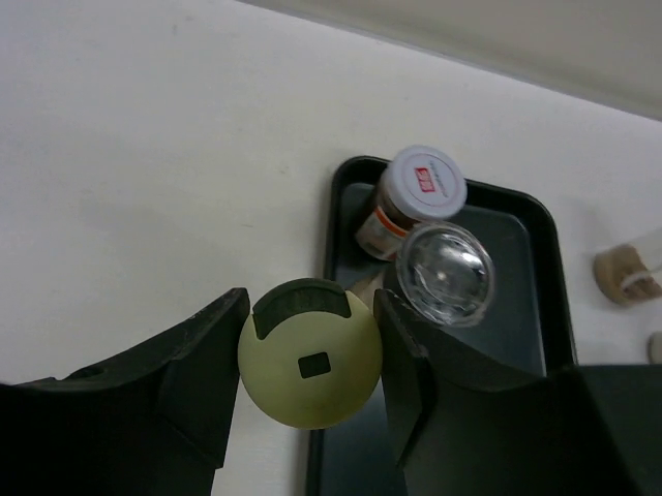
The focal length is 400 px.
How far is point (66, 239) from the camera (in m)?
0.308
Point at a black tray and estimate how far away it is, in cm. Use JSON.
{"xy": [524, 331], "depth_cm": 38.4}
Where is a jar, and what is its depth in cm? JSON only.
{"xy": [421, 188], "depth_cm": 29.2}
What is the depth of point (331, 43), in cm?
45.7
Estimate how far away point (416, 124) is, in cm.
44.5
